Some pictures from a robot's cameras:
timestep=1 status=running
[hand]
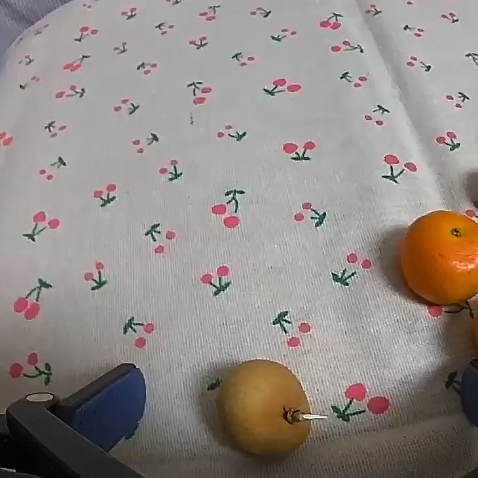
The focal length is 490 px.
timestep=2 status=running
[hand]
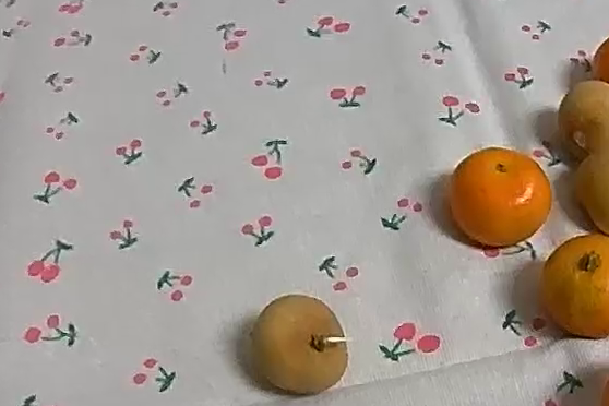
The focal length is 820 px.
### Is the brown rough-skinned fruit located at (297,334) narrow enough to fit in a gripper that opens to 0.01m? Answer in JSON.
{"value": false}

